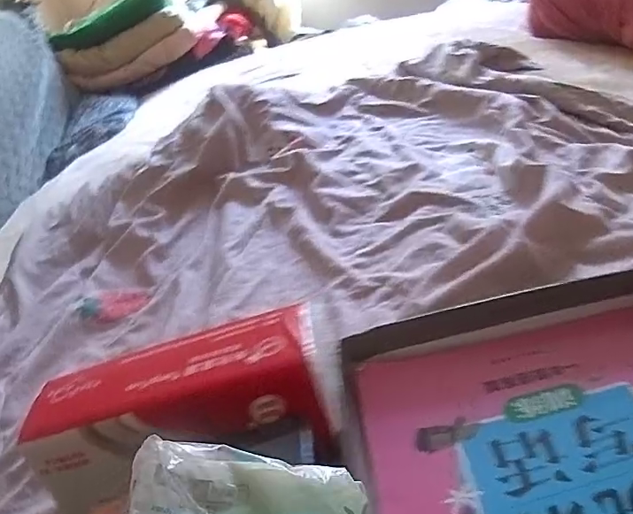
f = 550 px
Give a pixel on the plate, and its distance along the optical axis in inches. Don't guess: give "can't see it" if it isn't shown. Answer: can't see it
